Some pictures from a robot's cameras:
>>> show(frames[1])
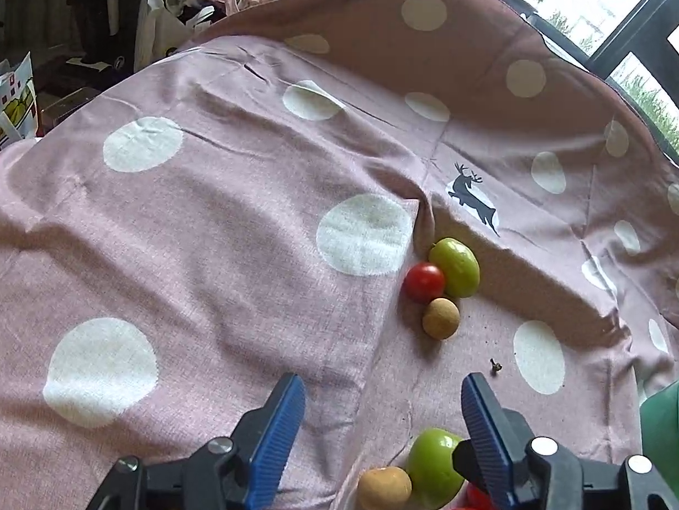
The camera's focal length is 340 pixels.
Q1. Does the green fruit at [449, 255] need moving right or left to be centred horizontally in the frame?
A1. Left

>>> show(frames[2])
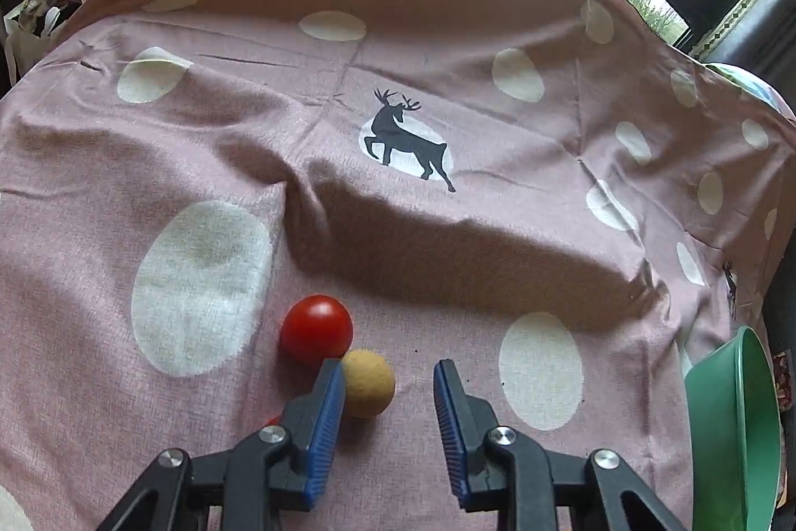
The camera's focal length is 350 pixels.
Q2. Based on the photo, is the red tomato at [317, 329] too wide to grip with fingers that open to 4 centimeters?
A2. No

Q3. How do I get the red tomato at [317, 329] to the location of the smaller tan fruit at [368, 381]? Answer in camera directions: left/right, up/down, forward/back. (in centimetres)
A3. 1.9 centimeters to the right, 1.9 centimeters down and 0.5 centimeters back

